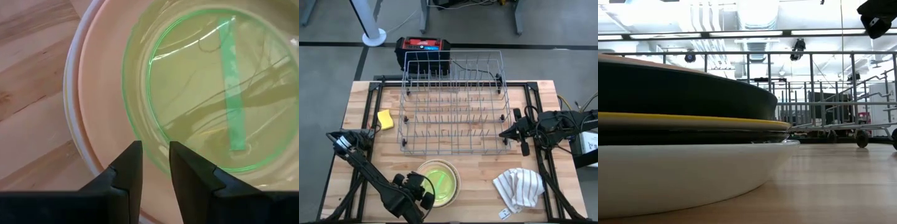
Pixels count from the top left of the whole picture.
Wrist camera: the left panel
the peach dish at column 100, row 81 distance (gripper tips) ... 54 millimetres
